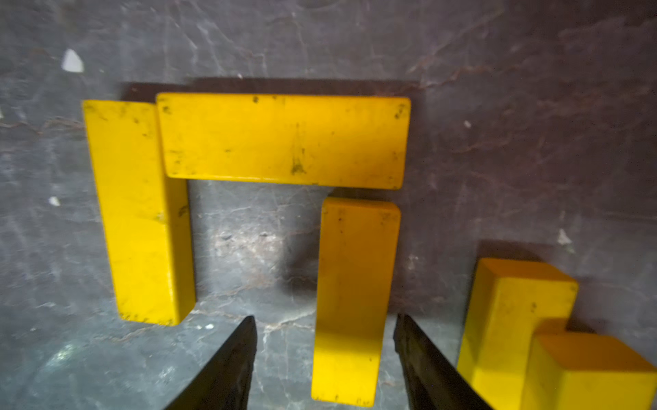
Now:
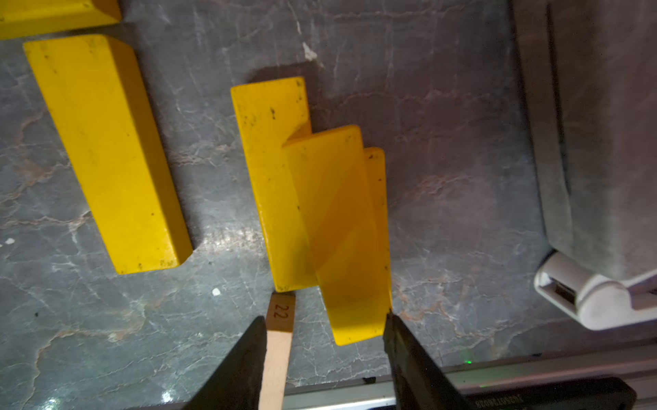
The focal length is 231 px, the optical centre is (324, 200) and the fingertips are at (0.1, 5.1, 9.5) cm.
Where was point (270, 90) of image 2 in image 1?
[540, 288]
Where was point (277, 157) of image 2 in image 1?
[519, 343]
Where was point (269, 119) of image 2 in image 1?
[527, 311]
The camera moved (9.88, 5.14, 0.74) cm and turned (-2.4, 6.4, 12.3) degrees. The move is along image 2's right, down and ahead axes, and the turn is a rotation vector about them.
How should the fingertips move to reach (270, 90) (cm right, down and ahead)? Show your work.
Match in image 1: (540, 288)
Lens distortion: small
Without the rotation = (540, 288) rotated by (2.4, -6.4, -12.3) degrees = (505, 229)
Shift in x = 505 − 270 = 235 px
Pixels from centre = 505 − 324 = 181 px
Depth = (focal length × move right − pixels from centre × move ahead) ÷ shift = (231 × 9.88 − 181 × 0.74) ÷ 235 = (2282.28 − 133.94) ÷ 235 = 2148.34 ÷ 235 = 9.1 cm
Right of the camera ≈ -2.2 cm
Down from the camera ≈ -4.1 cm
From the fingertips = (right, down, depth) − fingertips = (-2.2, -4.1, 9.1) − (0.1, 5.1, 9.5) = (-2.3, -9.2, -0.4) cm
Between the fingers? no
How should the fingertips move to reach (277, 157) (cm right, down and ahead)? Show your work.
Match in image 1: (519, 343)
Lens distortion: small
Without the rotation = (519, 343) rotated by (2.4, -6.4, -12.3) degrees = (497, 281)
Shift in x = 497 − 277 = 220 px
Pixels from centre = 497 − 324 = 173 px
Depth = (focal length × move right − pixels from centre × move ahead) ÷ shift = (231 × 9.88 − 173 × 0.74) ÷ 220 = (2282.28 − 128.02) ÷ 220 = 2154.26 ÷ 220 = 9.8 cm
Right of the camera = (x − centre x) × depth ÷ focal length = (277 − 324) × 9.8 ÷ 231 = -2.0 cm
Down from the camera = (y − centre y) × depth ÷ focal length = (157 − 200) × 9.8 ÷ 231 = -1.8 cm
From the fingertips = (right, down, depth) − fingertips = (-2.0, -1.8, 9.8) − (0.1, 5.1, 9.5) = (-2.1, -6.9, 0.3) cm
Between the fingers? no
